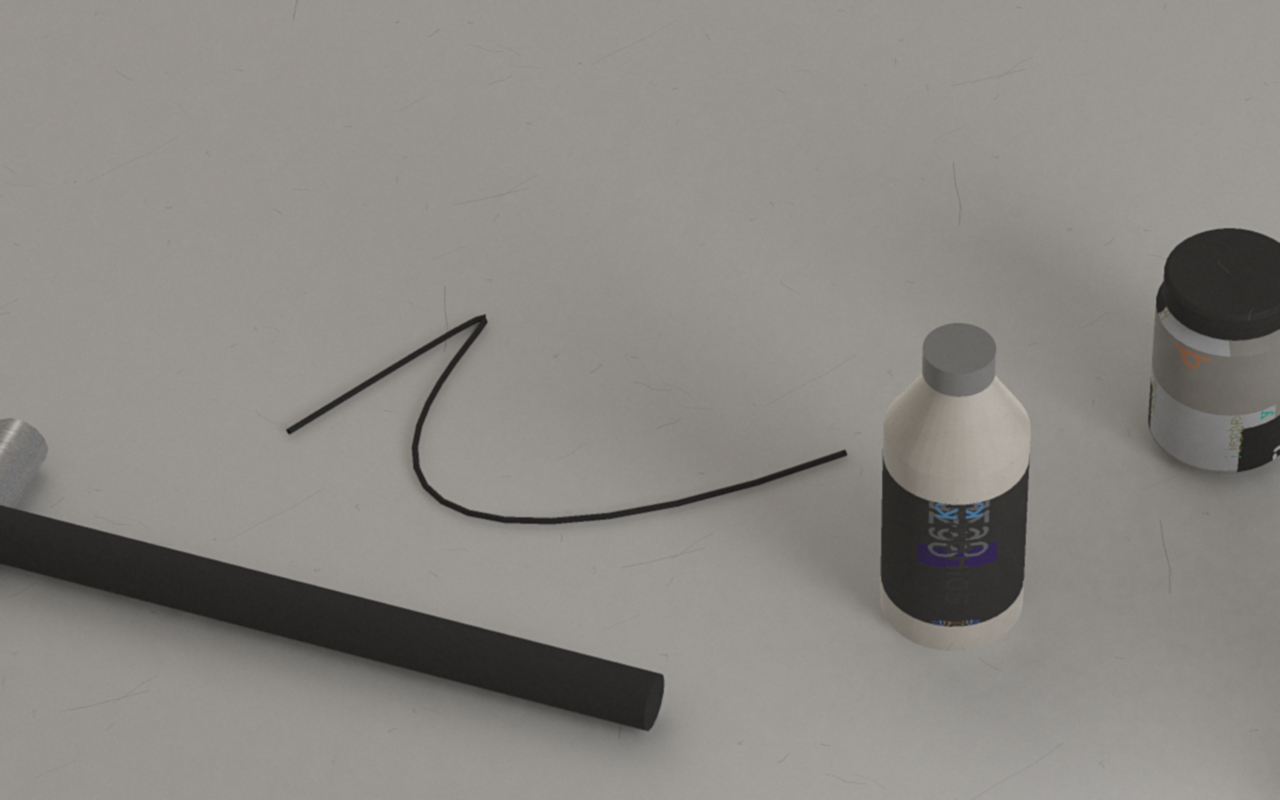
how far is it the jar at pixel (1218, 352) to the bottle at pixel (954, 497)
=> 0.15 m.
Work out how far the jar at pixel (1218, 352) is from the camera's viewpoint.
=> 2.18 m.
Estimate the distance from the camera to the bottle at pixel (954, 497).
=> 2.10 m.
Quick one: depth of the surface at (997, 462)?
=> 2.10 m.
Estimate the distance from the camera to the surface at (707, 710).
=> 2.15 m.
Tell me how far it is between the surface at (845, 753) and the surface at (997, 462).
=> 0.14 m.
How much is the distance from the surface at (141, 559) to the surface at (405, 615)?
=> 0.12 m.
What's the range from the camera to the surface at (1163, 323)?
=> 2.20 m.
